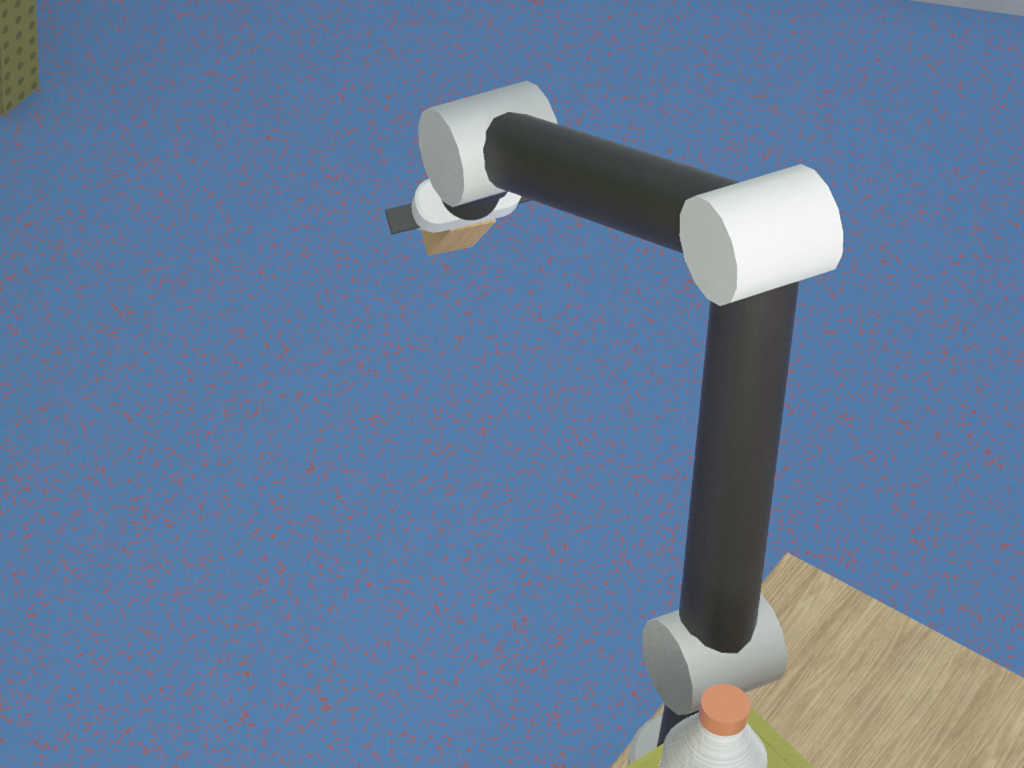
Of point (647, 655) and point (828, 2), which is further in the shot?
point (828, 2)

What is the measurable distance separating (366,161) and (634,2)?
54.0cm

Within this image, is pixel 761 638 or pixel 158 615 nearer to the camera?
pixel 761 638

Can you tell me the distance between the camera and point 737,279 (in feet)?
6.601

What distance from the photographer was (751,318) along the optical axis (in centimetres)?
206.3

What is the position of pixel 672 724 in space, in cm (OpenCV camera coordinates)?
(12.0, 25.6, 234.6)

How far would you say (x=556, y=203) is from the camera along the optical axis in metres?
2.199

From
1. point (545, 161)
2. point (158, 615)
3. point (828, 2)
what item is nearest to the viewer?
point (545, 161)

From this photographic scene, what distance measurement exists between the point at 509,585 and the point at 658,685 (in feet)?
4.782

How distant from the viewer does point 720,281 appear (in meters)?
2.034

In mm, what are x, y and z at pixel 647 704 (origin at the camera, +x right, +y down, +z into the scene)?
(159, 375, 3659)

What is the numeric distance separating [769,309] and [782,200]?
3.10 inches

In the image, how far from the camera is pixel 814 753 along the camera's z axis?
2.455 metres

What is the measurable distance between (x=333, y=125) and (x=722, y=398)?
2277mm

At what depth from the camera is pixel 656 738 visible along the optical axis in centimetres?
240.9

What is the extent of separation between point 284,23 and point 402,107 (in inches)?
9.50

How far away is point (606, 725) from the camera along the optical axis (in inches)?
143.00

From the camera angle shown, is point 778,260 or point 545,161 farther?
point 545,161

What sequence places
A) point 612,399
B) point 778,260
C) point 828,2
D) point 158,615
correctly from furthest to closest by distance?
point 828,2, point 612,399, point 158,615, point 778,260

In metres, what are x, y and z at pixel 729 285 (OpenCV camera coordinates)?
(0.141, -0.064, 2.024)

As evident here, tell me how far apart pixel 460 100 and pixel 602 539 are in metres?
1.612

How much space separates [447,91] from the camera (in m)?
4.399

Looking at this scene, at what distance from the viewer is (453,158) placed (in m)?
2.258
